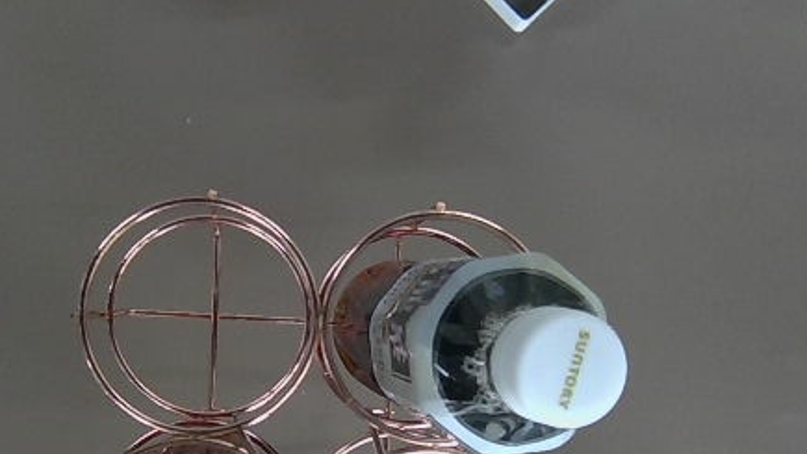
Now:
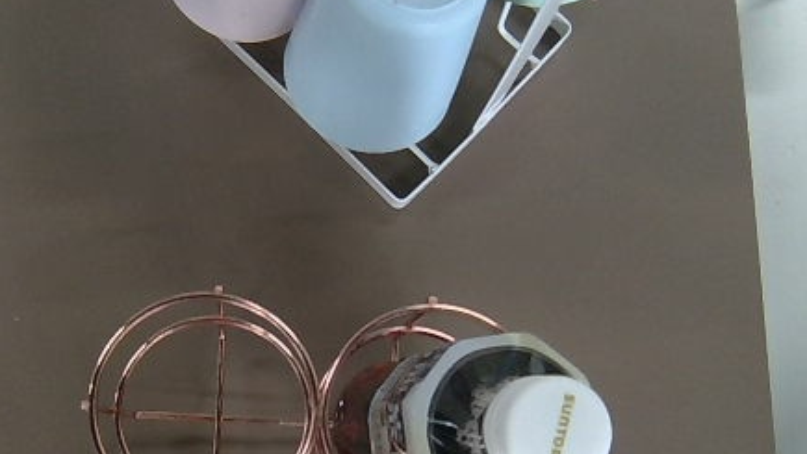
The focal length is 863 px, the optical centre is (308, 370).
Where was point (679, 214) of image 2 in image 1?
out of view
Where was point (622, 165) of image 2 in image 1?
out of view
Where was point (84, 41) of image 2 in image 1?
out of view
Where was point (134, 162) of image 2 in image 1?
out of view
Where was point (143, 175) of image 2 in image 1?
out of view
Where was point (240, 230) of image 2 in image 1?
out of view
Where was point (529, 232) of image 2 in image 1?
out of view
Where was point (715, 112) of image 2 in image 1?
out of view
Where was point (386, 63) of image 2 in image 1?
out of view
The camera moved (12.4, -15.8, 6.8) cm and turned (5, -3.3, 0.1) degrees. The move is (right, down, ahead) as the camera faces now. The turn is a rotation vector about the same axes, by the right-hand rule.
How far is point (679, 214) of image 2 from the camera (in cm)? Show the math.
Match in image 1: out of view, so can't triangulate
Depth by eye ≈ 45.9 cm
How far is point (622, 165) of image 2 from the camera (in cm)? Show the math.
Match in image 1: out of view, so can't triangulate
Depth by eye ≈ 46.0 cm
